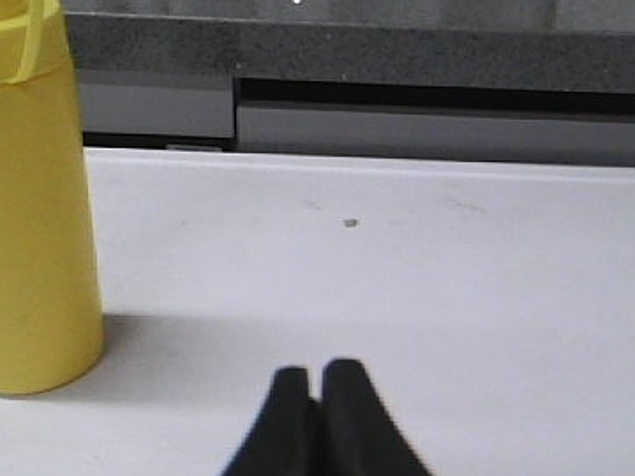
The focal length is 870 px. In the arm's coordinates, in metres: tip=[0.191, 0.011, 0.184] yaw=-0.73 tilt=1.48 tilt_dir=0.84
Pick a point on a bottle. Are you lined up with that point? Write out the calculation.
Bottle: at (0, 214)
Going straight down, the gripper lands: below the picture
Offset right in the picture ≈ -0.125 m
Offset up in the picture ≈ 0.203 m
Picture right, in the arm's axes = (cos(yaw), sin(yaw)) = (cos(-0.73), sin(-0.73)) = (0.745, -0.667)
Picture up, in the arm's axes = (-sin(yaw), cos(yaw)) = (0.667, 0.745)
Move = offset right · picture right + offset up · picture up = -0.125 · (0.745, -0.667) + 0.203 · (0.667, 0.745) = (0.042, 0.235) m
Target = tip + move = (0.191, 0.011) + (0.042, 0.235) = (0.233, 0.246) m
Distance to move = √(0.042² + 0.235²) = 0.239 m
Lined up (within 0.02 m)? 0.239 ≥ 0.02, so no
